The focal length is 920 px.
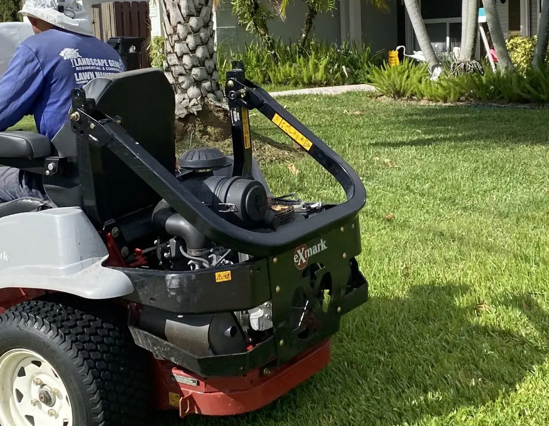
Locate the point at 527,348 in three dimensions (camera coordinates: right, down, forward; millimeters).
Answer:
(1161, 620, 4216)

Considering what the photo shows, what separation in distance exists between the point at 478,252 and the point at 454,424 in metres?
2.36

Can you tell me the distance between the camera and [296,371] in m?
3.56

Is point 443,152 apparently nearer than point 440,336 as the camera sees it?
No

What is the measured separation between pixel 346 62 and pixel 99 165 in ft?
50.1

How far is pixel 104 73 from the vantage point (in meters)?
3.90

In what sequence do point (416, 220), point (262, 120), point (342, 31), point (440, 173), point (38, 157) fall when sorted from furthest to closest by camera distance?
1. point (342, 31)
2. point (262, 120)
3. point (440, 173)
4. point (416, 220)
5. point (38, 157)

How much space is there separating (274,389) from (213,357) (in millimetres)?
424

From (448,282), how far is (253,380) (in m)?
2.15

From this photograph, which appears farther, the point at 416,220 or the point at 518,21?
the point at 518,21

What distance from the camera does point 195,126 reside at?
29.5ft

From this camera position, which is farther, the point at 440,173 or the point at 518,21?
the point at 518,21

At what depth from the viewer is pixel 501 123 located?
35.6 ft

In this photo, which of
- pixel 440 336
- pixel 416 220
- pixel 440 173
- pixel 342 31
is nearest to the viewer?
pixel 440 336

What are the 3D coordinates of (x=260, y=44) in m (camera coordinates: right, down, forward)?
(-0.28, -3.48, 18.96)

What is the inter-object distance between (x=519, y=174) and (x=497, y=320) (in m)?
3.58

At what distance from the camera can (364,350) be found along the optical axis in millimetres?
4314

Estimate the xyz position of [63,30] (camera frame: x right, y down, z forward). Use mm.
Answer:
(-904, -783, 3965)

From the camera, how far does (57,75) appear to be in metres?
3.72

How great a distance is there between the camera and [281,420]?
12.1ft

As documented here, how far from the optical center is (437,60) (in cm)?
1491

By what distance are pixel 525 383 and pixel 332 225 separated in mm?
1124

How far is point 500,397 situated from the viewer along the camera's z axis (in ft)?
12.2
